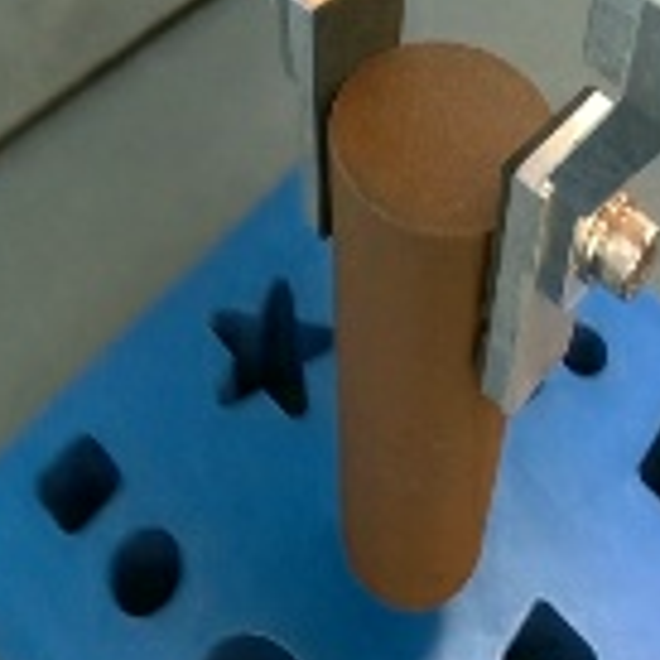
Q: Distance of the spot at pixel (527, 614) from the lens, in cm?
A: Looking through the camera, the spot at pixel (527, 614) is about 22.3 cm away.
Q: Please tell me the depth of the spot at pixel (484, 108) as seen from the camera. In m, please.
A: From the viewpoint of this photo, the spot at pixel (484, 108) is 0.141 m away.
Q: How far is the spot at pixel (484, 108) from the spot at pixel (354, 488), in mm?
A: The spot at pixel (354, 488) lies at a distance from the spot at pixel (484, 108) of about 76 mm.
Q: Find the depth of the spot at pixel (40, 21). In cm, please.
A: Relative to the camera, the spot at pixel (40, 21) sits at a depth of 38.2 cm.
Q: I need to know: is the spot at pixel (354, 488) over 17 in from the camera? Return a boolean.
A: False
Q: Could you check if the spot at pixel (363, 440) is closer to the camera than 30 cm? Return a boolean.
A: True
